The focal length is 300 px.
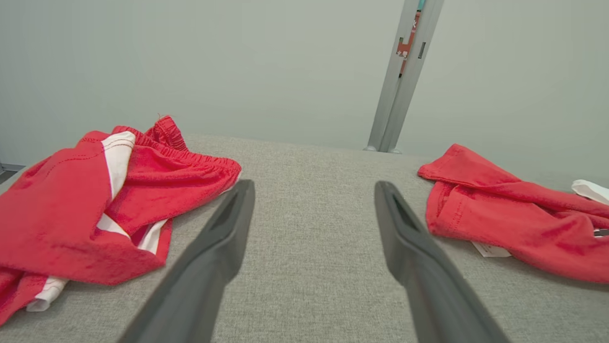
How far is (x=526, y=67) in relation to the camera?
666mm

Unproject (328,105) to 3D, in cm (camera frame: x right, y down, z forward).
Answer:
(5.5, -15.5, 70.4)

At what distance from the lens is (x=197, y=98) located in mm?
691

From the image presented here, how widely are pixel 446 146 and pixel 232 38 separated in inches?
22.52

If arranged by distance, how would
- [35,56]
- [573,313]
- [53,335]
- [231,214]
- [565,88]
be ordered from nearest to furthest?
[231,214], [53,335], [573,313], [35,56], [565,88]

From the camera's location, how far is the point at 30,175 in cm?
24.0

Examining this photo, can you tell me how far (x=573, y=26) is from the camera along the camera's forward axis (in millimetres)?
621

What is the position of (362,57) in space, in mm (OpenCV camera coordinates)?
(125, -247, 652)

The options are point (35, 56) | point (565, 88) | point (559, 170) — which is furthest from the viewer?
point (559, 170)

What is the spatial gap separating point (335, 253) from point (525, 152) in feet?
2.529

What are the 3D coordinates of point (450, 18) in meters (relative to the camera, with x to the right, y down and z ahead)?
(0.301, -0.316, 0.617)

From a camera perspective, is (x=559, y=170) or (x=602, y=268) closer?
(x=602, y=268)

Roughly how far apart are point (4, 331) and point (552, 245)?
1.390 ft

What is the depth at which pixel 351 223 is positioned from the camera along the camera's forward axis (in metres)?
0.287

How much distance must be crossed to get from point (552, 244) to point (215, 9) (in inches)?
25.73

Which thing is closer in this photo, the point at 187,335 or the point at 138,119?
the point at 187,335

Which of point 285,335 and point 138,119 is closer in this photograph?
point 285,335

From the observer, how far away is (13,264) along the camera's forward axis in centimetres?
18.4

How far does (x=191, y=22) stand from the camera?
609mm

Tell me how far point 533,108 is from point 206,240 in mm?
876

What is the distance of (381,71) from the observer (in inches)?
26.31

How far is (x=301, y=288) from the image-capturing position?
221 mm

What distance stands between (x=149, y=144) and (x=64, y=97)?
568mm
